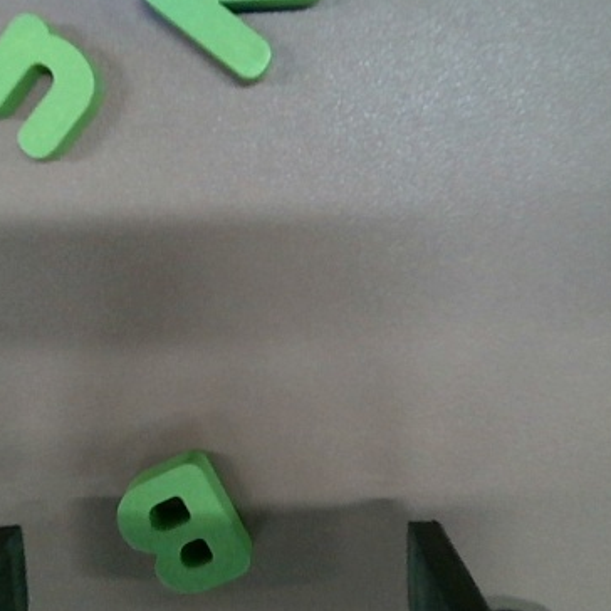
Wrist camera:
Say how the jaws should travel, in their own frame, to arrive at the green hooked letter near (71, 93).
Answer:
The move that takes the tool tip to the green hooked letter near (71, 93), in its own frame, is 2.9 centimetres left, 10.5 centimetres up and 1.6 centimetres back.
